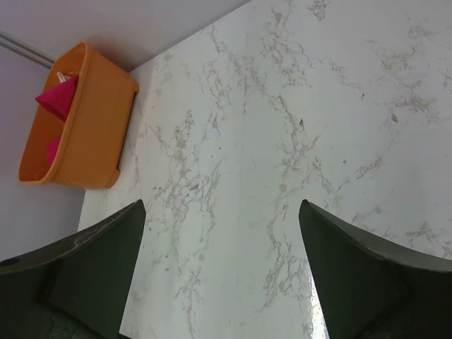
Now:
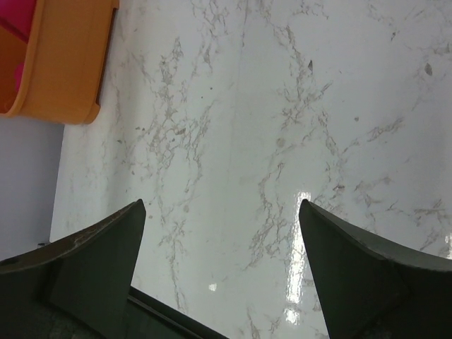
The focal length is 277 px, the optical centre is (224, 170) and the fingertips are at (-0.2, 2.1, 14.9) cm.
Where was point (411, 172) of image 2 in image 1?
[397, 201]
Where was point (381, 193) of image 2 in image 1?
[375, 221]
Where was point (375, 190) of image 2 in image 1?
[369, 220]
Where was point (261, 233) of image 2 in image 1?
[273, 272]
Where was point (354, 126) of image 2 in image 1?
[344, 168]
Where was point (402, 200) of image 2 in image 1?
[394, 226]
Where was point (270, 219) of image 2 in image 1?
[281, 258]
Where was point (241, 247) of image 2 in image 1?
[255, 289]
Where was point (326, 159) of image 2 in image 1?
[324, 197]
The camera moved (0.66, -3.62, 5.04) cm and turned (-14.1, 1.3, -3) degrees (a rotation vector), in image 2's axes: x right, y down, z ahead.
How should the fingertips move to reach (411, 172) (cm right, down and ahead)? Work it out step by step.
Match in image 1: (397, 201)
Lens distortion: small
Without the rotation = (397, 201) rotated by (14.1, -1.3, 3) degrees = (388, 141)
Shift in y = 141 - 172 = -31 px
Pixels from centre = 141 - 170 = -29 px
Depth = (focal length · move down - pixels from centre · move ahead) / shift = (277 · (-3.62) - (-29) · 5.04) / (-31) = (-1002.74 - (-146.16)) / (-31) = -856.58 / (-31) = 27.6 cm
Right of the camera ≈ 18.9 cm
Down from the camera ≈ 0.2 cm
Offset = (right, down, depth) - fingertips = (18.9, 0.2, 27.6) - (-0.2, 2.1, 14.9) = (19.1, -1.9, 12.7) cm
Between the fingers? no
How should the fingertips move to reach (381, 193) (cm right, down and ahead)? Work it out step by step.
Match in image 1: (375, 221)
Lens distortion: small
Without the rotation = (375, 221) rotated by (14.1, -1.3, 3) degrees = (363, 160)
Shift in y = 160 - 193 = -33 px
Pixels from centre = 160 - 170 = -10 px
Depth = (focal length · move down - pixels from centre · move ahead) / shift = (277 · (-3.62) - (-10) · 5.04) / (-33) = (-1002.74 - (-50.4)) / (-33) = -952.34 / (-33) = 28.9 cm
Right of the camera = (x - centre x) · depth / focal length = (381 - 224) · 28.9 / 277 = 16.4 cm
Down from the camera = (y - centre y) · depth / focal length = (193 - 170) · 28.9 / 277 = 2.4 cm
Offset = (right, down, depth) - fingertips = (16.4, 2.4, 28.9) - (-0.2, 2.1, 14.9) = (16.6, 0.3, 14.0) cm
Between the fingers? no
